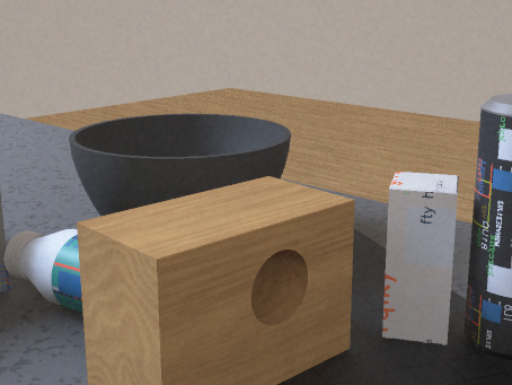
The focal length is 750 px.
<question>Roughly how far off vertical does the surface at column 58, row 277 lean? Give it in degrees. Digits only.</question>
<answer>12</answer>
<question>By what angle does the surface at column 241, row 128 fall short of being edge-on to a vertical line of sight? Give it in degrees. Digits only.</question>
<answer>7</answer>
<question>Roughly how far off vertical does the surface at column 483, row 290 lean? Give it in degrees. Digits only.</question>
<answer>0</answer>
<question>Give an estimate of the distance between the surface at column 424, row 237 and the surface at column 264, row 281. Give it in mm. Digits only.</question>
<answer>88</answer>
